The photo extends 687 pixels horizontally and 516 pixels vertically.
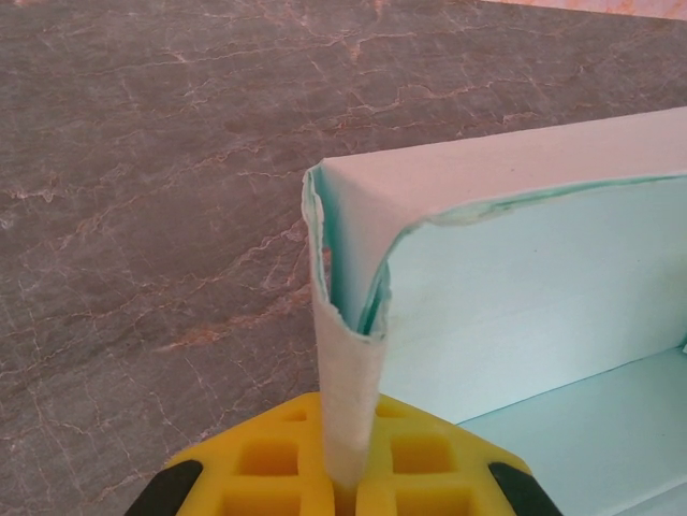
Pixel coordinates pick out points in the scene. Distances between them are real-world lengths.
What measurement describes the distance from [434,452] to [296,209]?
0.718 ft

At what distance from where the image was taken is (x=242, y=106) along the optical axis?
30.1 centimetres

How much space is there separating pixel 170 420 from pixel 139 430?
15 mm

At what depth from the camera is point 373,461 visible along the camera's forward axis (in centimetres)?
6.4

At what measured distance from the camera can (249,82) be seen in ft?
1.025

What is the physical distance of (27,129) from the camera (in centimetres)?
25.9

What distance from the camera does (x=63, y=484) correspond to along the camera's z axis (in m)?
0.190

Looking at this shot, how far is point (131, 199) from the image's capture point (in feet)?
0.834

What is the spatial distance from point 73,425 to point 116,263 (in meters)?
0.085

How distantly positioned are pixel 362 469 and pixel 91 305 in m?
0.213

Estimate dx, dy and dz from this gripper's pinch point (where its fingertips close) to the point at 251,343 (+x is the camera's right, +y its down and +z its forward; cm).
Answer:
(-4.9, 1.2, 14.0)

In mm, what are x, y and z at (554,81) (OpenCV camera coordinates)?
(201, -165, 389)

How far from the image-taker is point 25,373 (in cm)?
20.5

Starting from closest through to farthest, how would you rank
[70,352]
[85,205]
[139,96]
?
[70,352], [85,205], [139,96]

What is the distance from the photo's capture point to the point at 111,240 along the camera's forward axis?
24.1 cm

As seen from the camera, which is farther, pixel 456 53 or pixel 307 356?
pixel 456 53

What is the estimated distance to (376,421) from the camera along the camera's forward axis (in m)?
0.078

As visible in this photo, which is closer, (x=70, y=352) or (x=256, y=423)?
(x=256, y=423)

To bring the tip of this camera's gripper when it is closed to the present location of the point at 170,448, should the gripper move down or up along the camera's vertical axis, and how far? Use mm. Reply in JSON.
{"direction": "down", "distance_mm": 58}

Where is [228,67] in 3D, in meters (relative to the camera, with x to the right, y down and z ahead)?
(-0.082, -0.143, 0.314)

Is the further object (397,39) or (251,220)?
(397,39)

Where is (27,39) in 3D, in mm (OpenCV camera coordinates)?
(-213, -151, 287)

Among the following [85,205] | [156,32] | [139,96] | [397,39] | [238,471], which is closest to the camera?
[238,471]

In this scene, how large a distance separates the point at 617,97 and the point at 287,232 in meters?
0.355

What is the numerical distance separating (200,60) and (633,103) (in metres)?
0.395

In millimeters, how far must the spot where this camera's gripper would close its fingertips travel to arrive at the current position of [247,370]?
145

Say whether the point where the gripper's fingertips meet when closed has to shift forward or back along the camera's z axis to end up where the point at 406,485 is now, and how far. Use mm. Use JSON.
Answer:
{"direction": "back", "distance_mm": 35}
